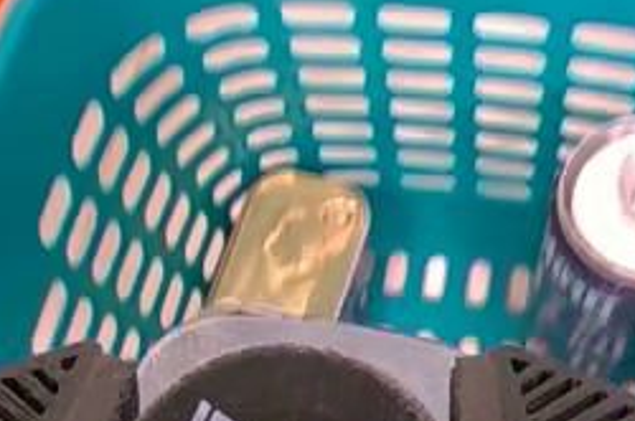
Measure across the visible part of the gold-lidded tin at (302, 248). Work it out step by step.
Real size ≈ 5.7 cm
Opposite edges: (232, 237), (363, 258)
Size in pixels = sqrt((363 - 232)^2 + (258 - 237)^2) = 133 px
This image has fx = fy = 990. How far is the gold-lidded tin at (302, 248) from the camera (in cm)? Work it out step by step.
Depth = focal length * real size / size in pixels = 990 * 5.7 / 133 = 42.4 cm
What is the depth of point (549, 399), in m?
0.11
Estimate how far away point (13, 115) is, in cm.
29.0
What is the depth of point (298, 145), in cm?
42.6
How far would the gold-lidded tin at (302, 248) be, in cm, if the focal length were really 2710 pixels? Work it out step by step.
Depth = focal length * real size / size in pixels = 2710 * 5.7 / 133 = 116.1 cm
